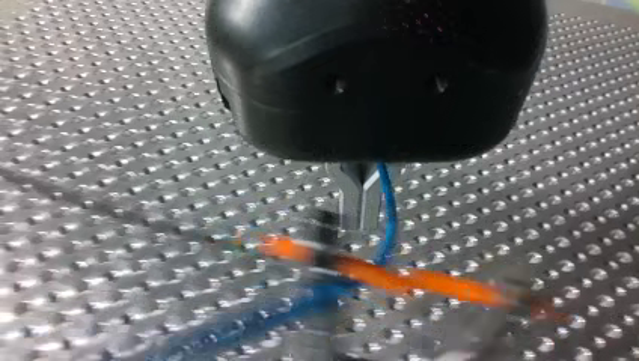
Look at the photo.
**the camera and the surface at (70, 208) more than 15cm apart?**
Yes

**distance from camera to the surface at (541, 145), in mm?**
374mm

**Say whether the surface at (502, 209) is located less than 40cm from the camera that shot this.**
Yes

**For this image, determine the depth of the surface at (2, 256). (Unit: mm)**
246mm

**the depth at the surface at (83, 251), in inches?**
10.0in

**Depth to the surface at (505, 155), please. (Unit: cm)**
35.8cm

